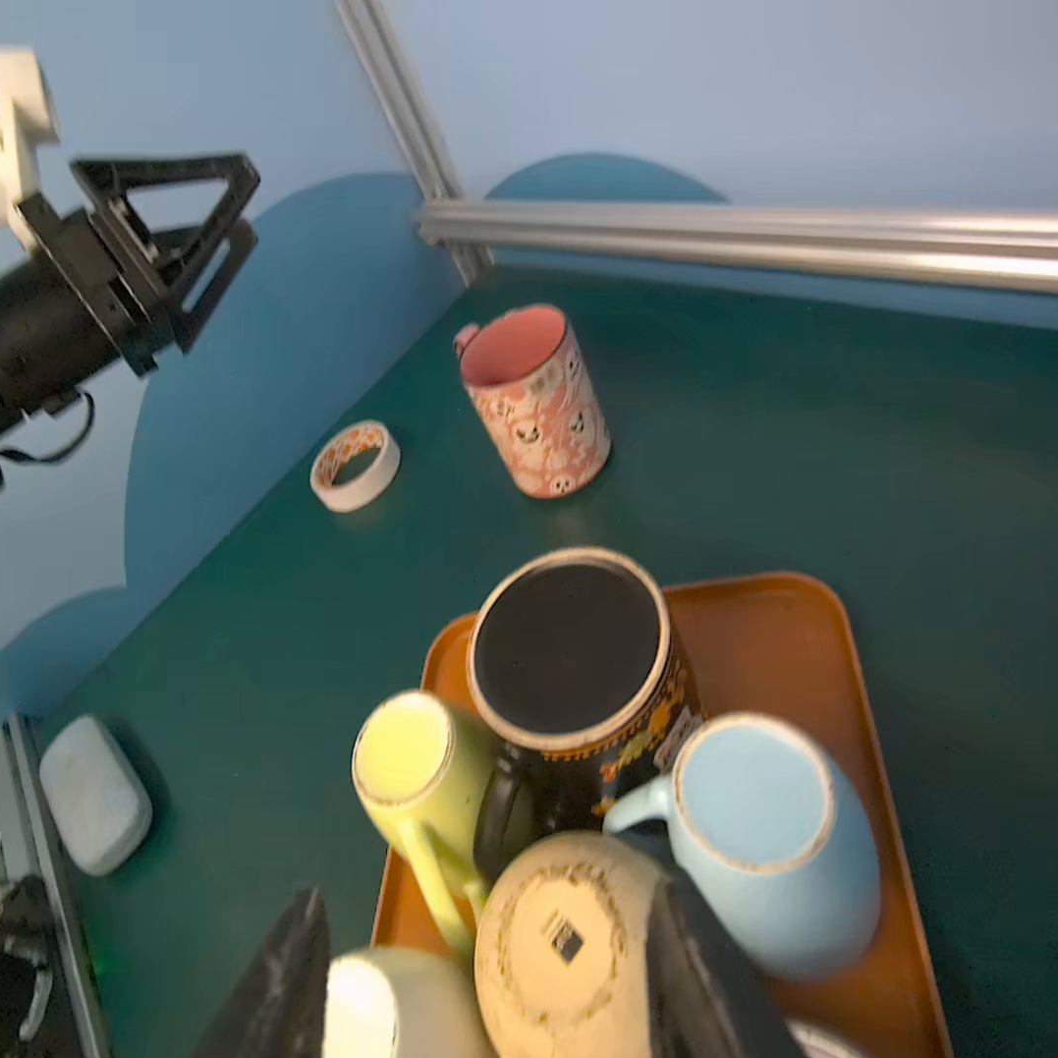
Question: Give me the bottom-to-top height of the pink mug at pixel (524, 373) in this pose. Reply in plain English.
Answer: It's 4.6 inches tall.

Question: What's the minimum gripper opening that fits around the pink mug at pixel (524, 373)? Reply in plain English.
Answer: About 3.2 inches.

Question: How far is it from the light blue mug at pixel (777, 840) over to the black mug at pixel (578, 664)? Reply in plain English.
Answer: I'd say 4.0 inches.

